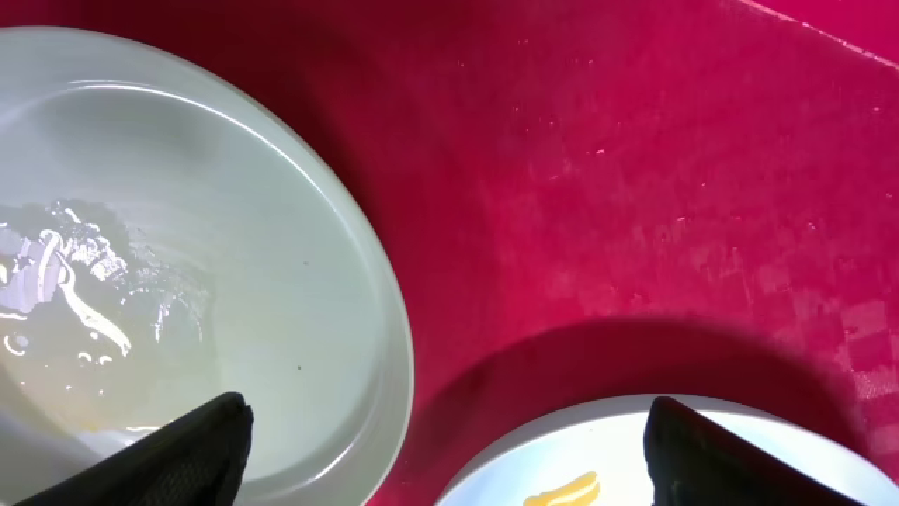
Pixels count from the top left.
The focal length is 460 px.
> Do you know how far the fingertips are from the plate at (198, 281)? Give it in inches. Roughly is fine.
approximately 4 inches
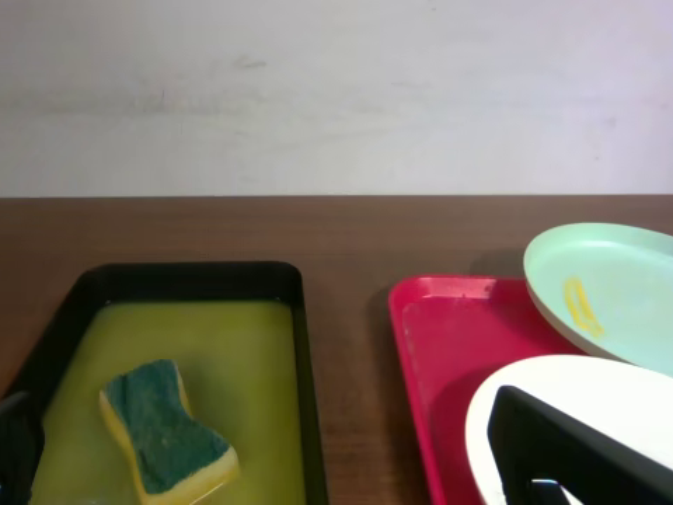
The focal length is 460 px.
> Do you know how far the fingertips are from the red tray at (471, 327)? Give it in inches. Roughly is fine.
approximately 13 inches
